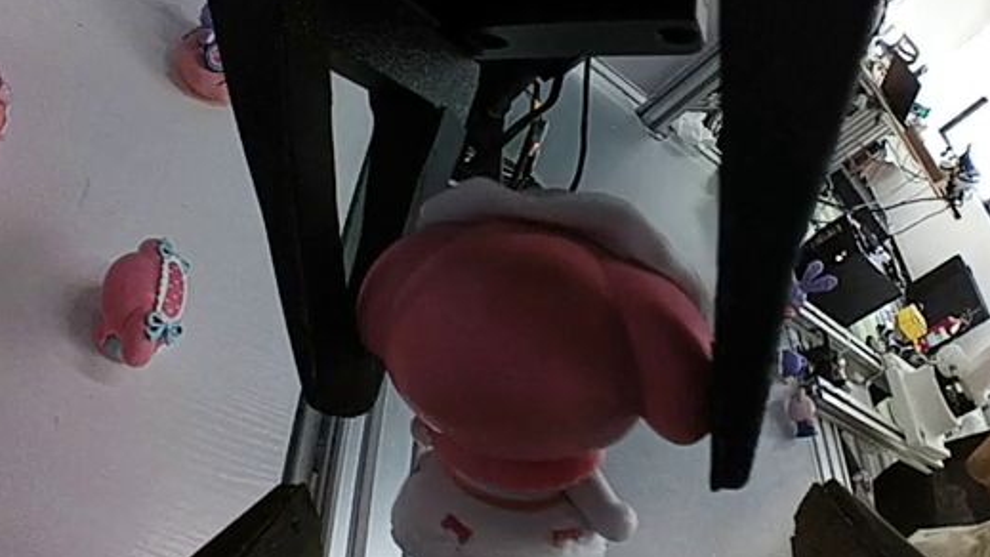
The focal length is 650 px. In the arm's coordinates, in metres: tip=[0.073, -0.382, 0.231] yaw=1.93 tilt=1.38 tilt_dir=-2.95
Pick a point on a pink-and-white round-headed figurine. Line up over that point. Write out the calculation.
Pink-and-white round-headed figurine: at (529, 344)
Going straight down, the gripper lands at: (557, 525)
Error right in the picture ≈ -0.024 m
Error up in the picture ≈ 0.012 m
Picture right, in the arm's axes = (cos(yaw), sin(yaw)) = (cos(1.93), sin(1.93)) = (-0.352, 0.936)
Picture up, in the arm's axes = (-sin(yaw), cos(yaw)) = (-0.936, -0.352)
Move = error right * picture right + error up * picture up = -0.024 * (-0.352, 0.936) + 0.012 * (-0.936, -0.352) = (-0.003, -0.027) m
New position = tip + move = (0.073, -0.382) + (-0.003, -0.027) = (0.070, -0.409) m
Length of the move = sqrt((-0.003)^2 + (-0.027)^2) = 0.027 m
Already lined up (within 0.02 m)? 0.027 >= 0.02, so no
